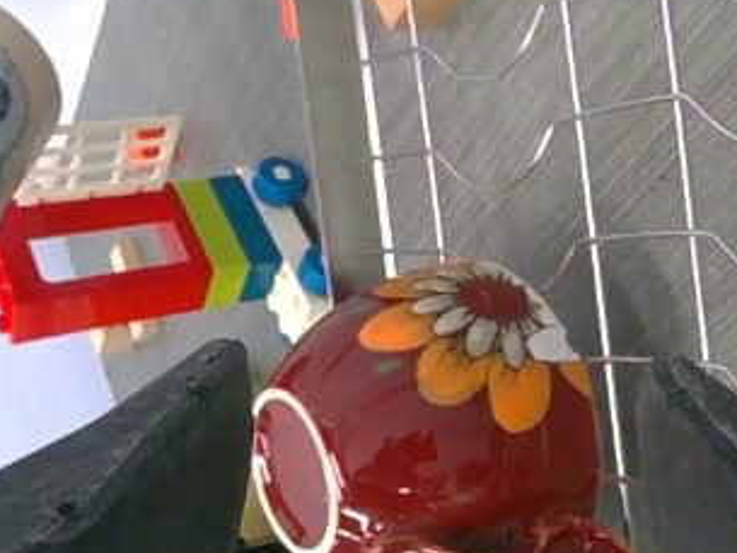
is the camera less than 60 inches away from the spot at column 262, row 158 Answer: Yep
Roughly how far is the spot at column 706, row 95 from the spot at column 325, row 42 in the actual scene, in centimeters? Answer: 15.2
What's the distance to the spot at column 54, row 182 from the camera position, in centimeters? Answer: 51.8
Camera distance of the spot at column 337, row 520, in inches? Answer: 12.3
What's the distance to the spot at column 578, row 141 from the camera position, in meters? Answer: 0.385
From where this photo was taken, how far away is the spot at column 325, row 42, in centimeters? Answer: 40.7
